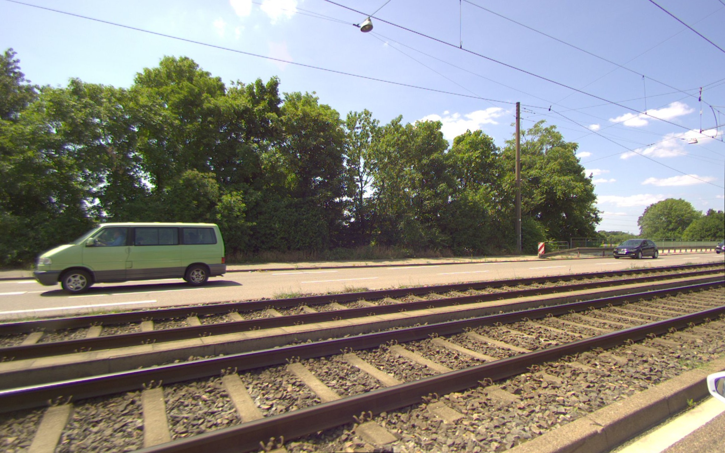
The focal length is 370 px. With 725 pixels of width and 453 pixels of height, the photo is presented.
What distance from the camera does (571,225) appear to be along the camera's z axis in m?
43.3

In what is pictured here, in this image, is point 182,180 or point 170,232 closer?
point 170,232

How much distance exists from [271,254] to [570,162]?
2655 cm

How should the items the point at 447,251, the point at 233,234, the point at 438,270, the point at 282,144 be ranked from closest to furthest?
the point at 233,234
the point at 438,270
the point at 282,144
the point at 447,251

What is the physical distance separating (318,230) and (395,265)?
6124mm

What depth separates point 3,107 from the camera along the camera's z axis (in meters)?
19.9

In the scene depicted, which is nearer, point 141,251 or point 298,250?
point 141,251

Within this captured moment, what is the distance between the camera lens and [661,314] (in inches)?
261

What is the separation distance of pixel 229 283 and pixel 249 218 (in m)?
10.3

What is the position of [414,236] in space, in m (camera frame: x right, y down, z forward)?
(3.41, 0.51, 25.93)

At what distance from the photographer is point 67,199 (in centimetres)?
1769

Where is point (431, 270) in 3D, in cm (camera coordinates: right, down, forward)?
(281, 167, 1582)

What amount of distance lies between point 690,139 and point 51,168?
43.9 meters

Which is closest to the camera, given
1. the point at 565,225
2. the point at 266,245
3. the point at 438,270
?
the point at 438,270

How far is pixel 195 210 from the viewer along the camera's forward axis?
765 inches

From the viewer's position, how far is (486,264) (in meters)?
19.2

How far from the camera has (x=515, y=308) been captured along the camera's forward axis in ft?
22.9

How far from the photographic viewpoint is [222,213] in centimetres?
1973

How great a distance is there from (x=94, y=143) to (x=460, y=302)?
63.2 feet

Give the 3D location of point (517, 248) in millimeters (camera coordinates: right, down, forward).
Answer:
(12411, 1473, 30231)

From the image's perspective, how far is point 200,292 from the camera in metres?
9.29

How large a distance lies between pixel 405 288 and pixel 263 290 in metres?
3.72

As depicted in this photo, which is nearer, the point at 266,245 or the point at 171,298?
the point at 171,298
